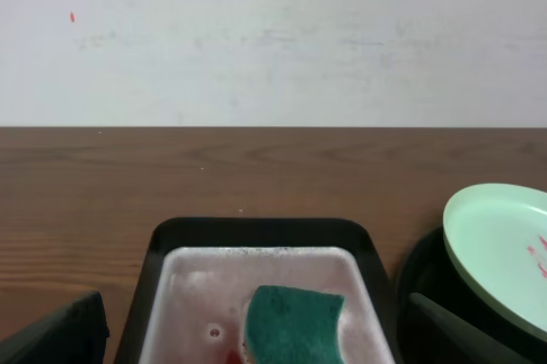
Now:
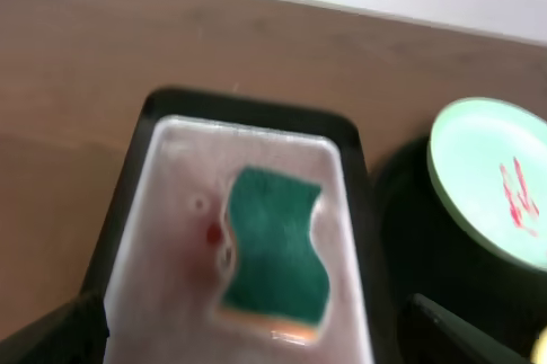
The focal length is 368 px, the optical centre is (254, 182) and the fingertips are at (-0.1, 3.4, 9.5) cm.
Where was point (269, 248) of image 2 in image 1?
out of view
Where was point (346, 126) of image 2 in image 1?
[355, 230]
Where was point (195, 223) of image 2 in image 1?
[212, 356]
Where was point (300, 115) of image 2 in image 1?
[307, 226]
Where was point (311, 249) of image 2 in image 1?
out of view
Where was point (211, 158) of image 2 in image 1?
[223, 283]
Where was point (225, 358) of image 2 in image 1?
out of view
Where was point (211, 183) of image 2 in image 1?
[226, 309]
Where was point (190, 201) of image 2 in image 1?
[205, 332]
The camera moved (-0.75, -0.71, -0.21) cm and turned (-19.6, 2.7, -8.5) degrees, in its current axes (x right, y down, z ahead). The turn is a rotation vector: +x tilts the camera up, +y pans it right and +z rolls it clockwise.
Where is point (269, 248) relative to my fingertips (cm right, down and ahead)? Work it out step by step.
Match in image 1: out of view, so can't triangulate
Estimated depth: about 26.5 cm
Right of the camera = (x - centre x) * depth / focal length = (269 - 254) * 26.5 / 368 = 1.1 cm
Down from the camera = (y - centre y) * depth / focal length = (248 - 182) * 26.5 / 368 = 4.8 cm
Offset = (right, down, depth) - fingertips = (1.1, 4.8, 26.5) - (-0.1, 3.4, 9.5) = (1.2, 1.4, 17.0) cm
Would the fingertips close on that exact spot? no
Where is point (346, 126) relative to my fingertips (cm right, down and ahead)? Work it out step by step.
Match in image 1: (355, 230)
Lens distortion: small
Without the rotation = (355, 230) rotated by (19.6, -2.7, 8.5) degrees = (338, 117)
Disparity in y = 117 - 126 = -9 px, too small to triangulate
Estimated depth: about 32.6 cm
Right of the camera = (x - centre x) * depth / focal length = (346 - 254) * 32.6 / 368 = 8.2 cm
Down from the camera = (y - centre y) * depth / focal length = (126 - 182) * 32.6 / 368 = -5.0 cm
Offset = (right, down, depth) - fingertips = (8.2, -5.0, 32.6) - (-0.1, 3.4, 9.5) = (8.3, -8.4, 23.1) cm
Would the fingertips close on that exact spot? no
